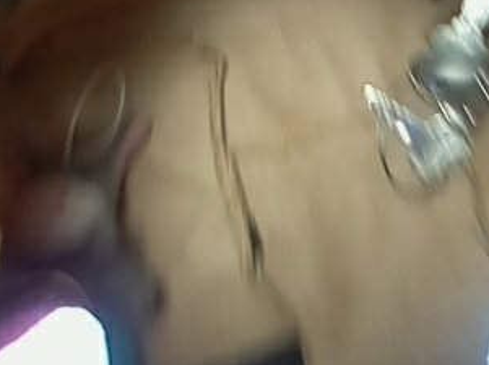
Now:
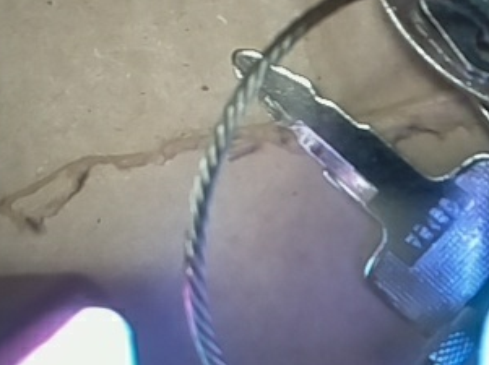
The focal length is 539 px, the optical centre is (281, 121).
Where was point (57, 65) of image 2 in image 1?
[309, 98]
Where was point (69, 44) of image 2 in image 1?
[312, 91]
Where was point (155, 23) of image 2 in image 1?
[339, 84]
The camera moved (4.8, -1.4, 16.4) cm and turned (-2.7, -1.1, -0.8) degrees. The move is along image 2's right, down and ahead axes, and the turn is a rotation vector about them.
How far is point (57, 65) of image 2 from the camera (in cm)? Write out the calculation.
In image 1: (309, 98)
Lens distortion: small
With the camera's turn undone = (309, 98) rotated by (2.7, 1.1, 0.8) degrees = (320, 73)
Parallax in x = 320 − 57 = 263 px
Pixels from centre = 320 − 281 = 39 px
Depth = (focal length × move right − pixels from centre × move ahead) / parallax = (539 × 4.8 − 39 × 16.4) / 263 = (2587.2 − 639.6) / 263 = 1947.6 / 263 = 7.4 cm
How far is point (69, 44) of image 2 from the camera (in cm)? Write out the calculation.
In image 1: (312, 91)
Lens distortion: small
With the camera's turn undone = (312, 91) rotated by (2.7, 1.1, 0.8) degrees = (323, 66)
Parallax in x = 323 − 69 = 254 px
Pixels from centre = 323 − 281 = 42 px
Depth = (focal length × move right − pixels from centre × move ahead) / parallax = (539 × 4.8 − 42 × 16.4) / 254 = (2587.2 − 688.8) / 254 = 1898.4 / 254 = 7.5 cm
